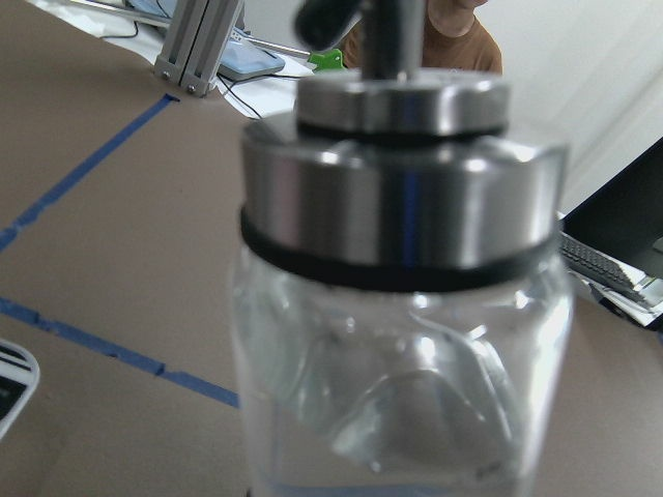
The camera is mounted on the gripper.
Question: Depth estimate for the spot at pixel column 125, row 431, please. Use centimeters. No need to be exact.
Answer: Looks like 26 cm.

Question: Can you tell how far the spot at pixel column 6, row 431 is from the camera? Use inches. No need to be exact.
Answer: About 8 in from the camera.

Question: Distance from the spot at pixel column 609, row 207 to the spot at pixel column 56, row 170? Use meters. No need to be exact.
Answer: It comes to 0.77 m.

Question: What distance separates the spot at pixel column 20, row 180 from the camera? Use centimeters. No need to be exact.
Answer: I'd say 36 cm.

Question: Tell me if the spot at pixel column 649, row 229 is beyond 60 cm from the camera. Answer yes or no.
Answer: Yes.

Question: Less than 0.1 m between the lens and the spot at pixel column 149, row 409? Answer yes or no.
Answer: No.

